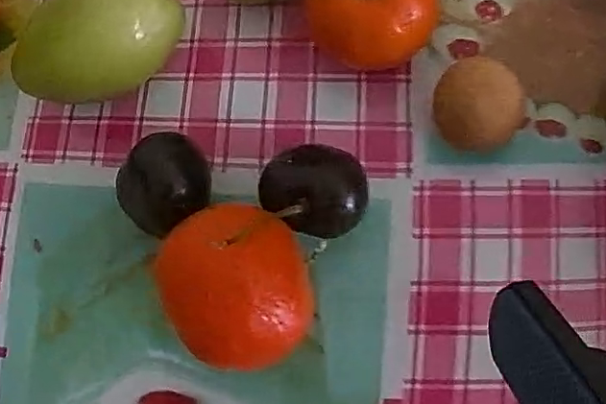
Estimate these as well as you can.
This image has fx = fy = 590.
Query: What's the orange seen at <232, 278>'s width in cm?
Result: Approx. 3.4 cm.
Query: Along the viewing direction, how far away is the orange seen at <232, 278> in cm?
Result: Approx. 12.4 cm.
